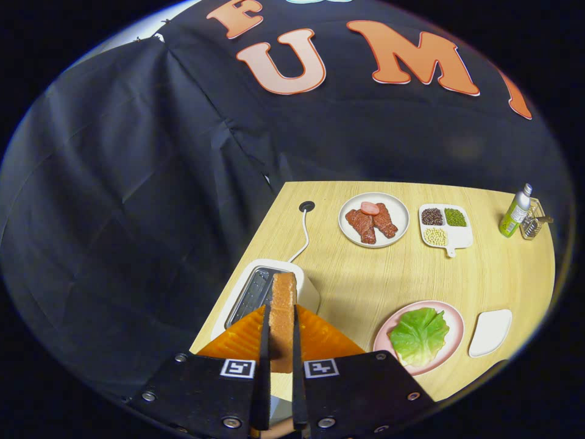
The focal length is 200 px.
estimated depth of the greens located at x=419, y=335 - 0.265 m
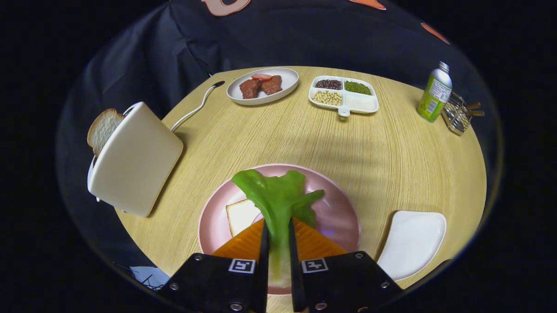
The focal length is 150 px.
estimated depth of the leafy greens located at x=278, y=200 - 0.156 m
